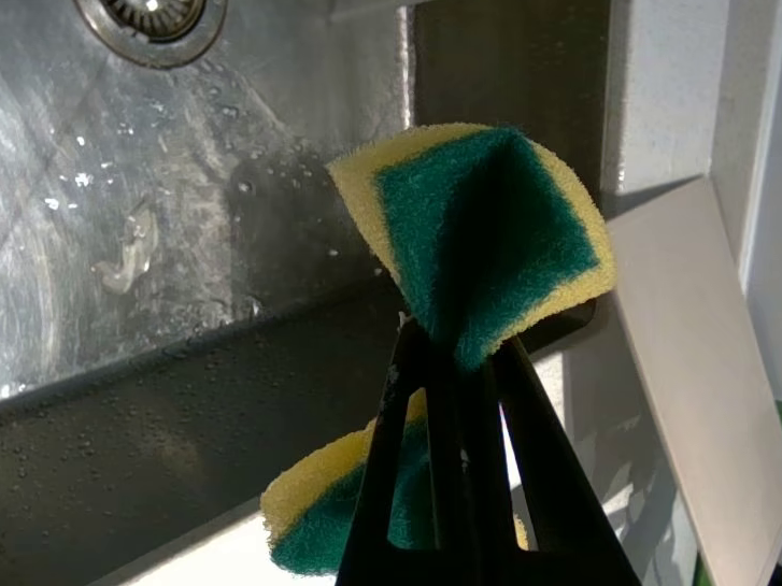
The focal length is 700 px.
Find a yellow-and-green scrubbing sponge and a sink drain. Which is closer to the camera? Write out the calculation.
Yellow-and-green scrubbing sponge: at (477, 216), depth ~ 12.0 cm
Sink drain: at (152, 9), depth ~ 48.2 cm
Comparison: 12.0 < 48.2
Closer to the camera: yellow-and-green scrubbing sponge
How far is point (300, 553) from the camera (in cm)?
13.5
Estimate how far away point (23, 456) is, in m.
0.43
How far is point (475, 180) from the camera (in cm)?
12.0
